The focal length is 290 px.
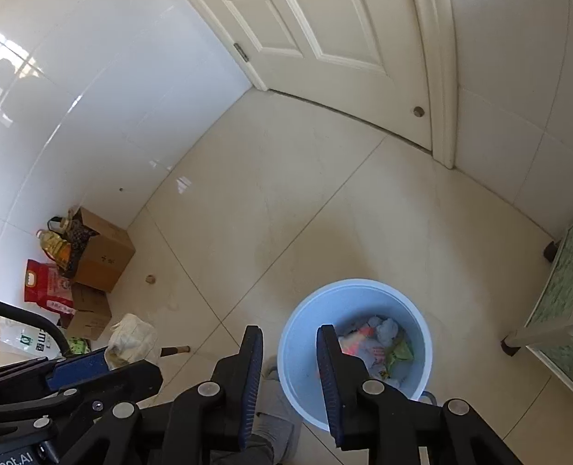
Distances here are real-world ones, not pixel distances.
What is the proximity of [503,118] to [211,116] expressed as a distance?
1219 mm

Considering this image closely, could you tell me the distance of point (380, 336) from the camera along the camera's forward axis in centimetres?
58.9

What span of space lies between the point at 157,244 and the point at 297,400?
93.6 centimetres

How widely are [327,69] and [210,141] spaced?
66.2cm

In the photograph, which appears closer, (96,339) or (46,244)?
(46,244)

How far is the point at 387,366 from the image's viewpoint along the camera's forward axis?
572mm

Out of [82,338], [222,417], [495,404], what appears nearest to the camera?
[222,417]

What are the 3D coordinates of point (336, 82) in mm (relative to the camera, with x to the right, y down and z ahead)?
(164, -505, 848)

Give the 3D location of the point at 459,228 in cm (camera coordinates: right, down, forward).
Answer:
(46.1, -2.1, 66.3)

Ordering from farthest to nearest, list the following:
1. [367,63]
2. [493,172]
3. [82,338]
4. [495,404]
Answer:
[82,338], [367,63], [493,172], [495,404]

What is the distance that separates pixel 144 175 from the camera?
1.221 metres

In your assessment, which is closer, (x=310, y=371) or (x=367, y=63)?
(x=310, y=371)

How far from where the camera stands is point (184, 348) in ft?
2.732

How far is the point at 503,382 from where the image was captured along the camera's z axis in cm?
45.7

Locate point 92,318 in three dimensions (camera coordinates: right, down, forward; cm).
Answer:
(-86.1, 35.9, 100.1)

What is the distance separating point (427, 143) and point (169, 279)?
3.299 feet

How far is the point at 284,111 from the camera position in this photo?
113.3 centimetres

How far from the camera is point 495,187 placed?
0.627 meters

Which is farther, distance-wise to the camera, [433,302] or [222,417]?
[433,302]

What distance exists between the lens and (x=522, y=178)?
1.661 ft

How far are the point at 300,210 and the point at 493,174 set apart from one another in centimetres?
58.8

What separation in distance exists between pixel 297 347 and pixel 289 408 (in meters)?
0.233

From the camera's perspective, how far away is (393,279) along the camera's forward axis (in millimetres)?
689
